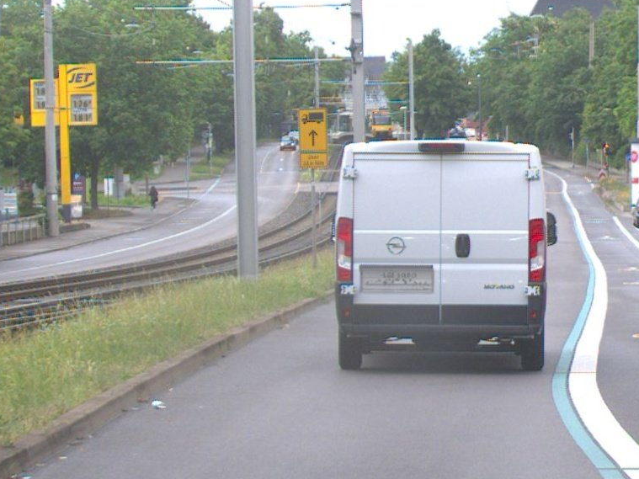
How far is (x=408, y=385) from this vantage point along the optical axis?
26.2 meters

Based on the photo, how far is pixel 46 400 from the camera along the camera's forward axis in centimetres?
2004

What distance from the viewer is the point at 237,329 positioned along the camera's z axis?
33890 mm

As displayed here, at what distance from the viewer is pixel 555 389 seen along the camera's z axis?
25449mm

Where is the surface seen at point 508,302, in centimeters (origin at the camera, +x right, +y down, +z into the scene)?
(175, 58, 2680)

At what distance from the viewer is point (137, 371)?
79.8ft

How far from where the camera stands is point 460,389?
25.4 m

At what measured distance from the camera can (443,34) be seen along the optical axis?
6034 centimetres

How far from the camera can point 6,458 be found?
1630cm

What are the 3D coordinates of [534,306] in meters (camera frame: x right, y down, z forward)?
(1.99, 0.62, 26.79)

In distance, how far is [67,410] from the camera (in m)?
20.1

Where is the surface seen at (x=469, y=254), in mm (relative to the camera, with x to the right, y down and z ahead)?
(1396, 140, 26818)
